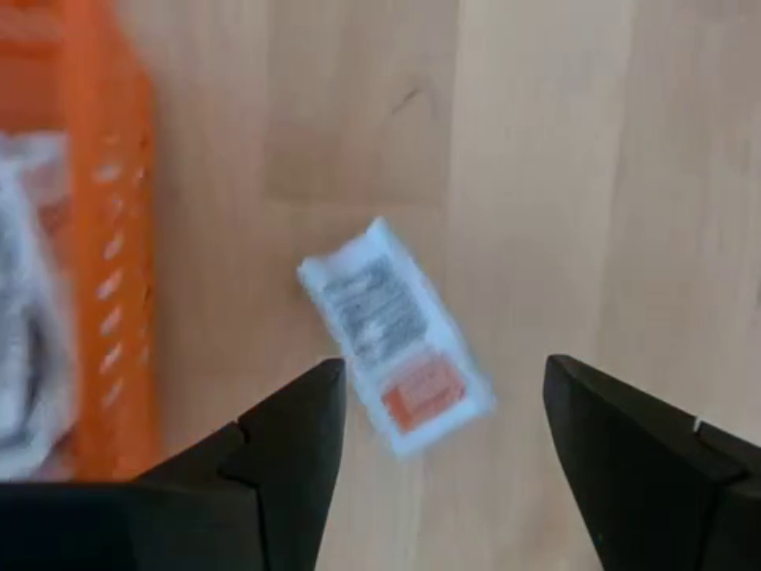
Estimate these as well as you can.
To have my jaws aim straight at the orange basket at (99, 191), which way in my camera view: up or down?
Up
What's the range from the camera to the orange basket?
Roughly 8.3 centimeters
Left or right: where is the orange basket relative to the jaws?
Left
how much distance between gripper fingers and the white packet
Roughly 3.2 centimeters
